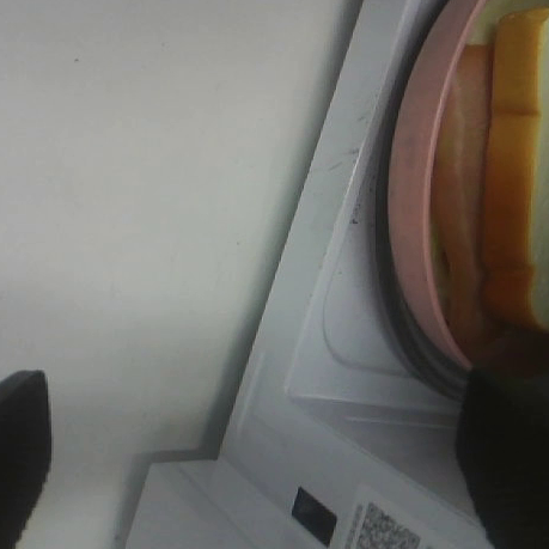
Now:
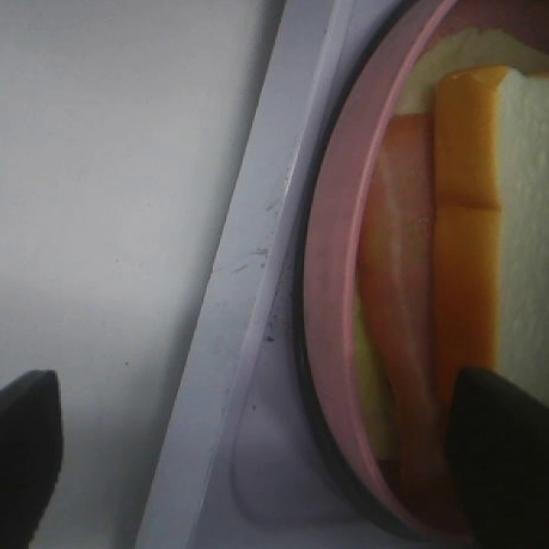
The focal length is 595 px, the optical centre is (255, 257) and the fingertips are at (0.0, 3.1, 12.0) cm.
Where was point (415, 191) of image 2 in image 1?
[476, 104]
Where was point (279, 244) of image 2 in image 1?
[367, 146]
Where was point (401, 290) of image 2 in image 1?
[460, 180]
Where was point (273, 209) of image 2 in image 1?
[364, 120]
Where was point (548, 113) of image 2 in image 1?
out of view
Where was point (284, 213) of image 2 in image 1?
[372, 122]
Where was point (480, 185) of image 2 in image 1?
[525, 96]
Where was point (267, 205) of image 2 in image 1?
[359, 116]
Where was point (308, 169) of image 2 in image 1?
[393, 89]
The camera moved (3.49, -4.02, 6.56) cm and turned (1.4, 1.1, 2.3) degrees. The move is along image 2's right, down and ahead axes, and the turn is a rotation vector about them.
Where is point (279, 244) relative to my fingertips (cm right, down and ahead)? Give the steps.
In image 1: (367, 146)
Lens distortion: small
Without the rotation = (367, 146) rotated by (-1.4, -1.1, -2.3) degrees = (351, 157)
Parallax in y = 157 − 244 = -87 px
Pixels from centre = 157 − 257 = -100 px
Depth = (focal length × move down − pixels from centre × move ahead) / parallax = (595 × (-4.02) − (-100) × 6.56) / (-87) = (-2391.9 − (-656)) / (-87) = -1735.9 / (-87) = 20.0 cm
Right of the camera = (x − centre x) × depth / focal length = (279 − 255) × 20.0 / 595 = 0.8 cm
Down from the camera = (y − centre y) × depth / focal length = (244 − 257) × 20.0 / 595 = -0.4 cm
Offset = (right, down, depth) − fingertips = (0.8, -0.4, 20.0) − (0.0, 3.1, 12.0) = (0.8, -3.5, 8.0) cm
Would the fingertips close on that exact spot? no
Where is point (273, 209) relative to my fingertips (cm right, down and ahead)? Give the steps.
In image 1: (364, 120)
Lens distortion: small
Without the rotation = (364, 120) rotated by (-1.4, -1.1, -2.3) degrees = (346, 132)
Parallax in y = 132 − 209 = -77 px
Pixels from centre = 132 − 257 = -125 px
Depth = (focal length × move down − pixels from centre × move ahead) / parallax = (595 × (-4.02) − (-125) × 6.56) / (-77) = (-2391.9 − (-820)) / (-77) = -1571.9 / (-77) = 20.4 cm
Right of the camera = (x − centre x) × depth / focal length = (273 − 255) × 20.4 / 595 = 0.6 cm
Down from the camera = (y − centre y) × depth / focal length = (209 − 257) × 20.4 / 595 = -1.6 cm
Offset = (right, down, depth) − fingertips = (0.6, -1.6, 20.4) − (0.0, 3.1, 12.0) = (0.6, -4.7, 8.4) cm
Would the fingertips close on that exact spot? no
